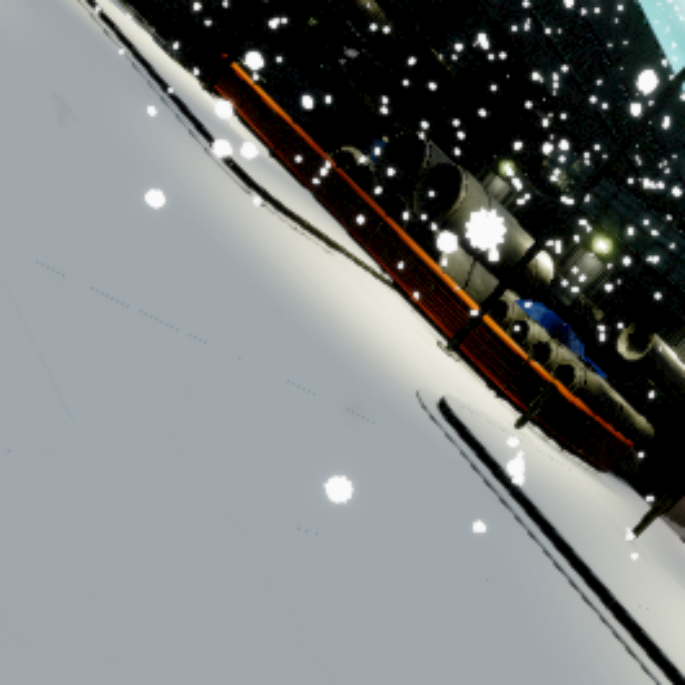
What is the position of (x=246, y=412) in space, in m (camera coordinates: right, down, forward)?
(-0.85, 0.71, 8.22)

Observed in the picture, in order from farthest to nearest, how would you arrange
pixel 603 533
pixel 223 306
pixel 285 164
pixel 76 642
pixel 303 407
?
pixel 285 164
pixel 603 533
pixel 223 306
pixel 303 407
pixel 76 642

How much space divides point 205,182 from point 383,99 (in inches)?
714

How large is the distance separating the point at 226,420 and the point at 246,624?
2.88 m

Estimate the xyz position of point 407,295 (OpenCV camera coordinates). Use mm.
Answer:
(1819, -1107, 22662)

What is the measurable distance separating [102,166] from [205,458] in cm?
701

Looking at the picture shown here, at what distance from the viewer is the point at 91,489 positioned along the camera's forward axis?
17.5 ft

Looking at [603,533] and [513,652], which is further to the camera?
[603,533]

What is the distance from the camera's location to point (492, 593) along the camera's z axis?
8392 millimetres

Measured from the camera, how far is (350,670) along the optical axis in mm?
5287

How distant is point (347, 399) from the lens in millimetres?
11090

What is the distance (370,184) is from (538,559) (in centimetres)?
2050

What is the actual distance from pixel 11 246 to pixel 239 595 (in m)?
4.05

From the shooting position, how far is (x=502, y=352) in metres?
20.4

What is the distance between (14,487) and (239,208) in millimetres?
13102

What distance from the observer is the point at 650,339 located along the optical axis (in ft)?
73.0

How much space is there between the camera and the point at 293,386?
392 inches

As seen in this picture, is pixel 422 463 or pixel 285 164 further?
pixel 285 164

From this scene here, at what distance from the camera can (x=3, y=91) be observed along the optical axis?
12437mm

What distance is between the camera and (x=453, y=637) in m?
6.78

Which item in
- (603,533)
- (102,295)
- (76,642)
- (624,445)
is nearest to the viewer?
(76,642)

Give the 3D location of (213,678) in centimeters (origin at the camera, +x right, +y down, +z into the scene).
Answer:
(-69, 180, 440)

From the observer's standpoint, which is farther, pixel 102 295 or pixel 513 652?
pixel 102 295
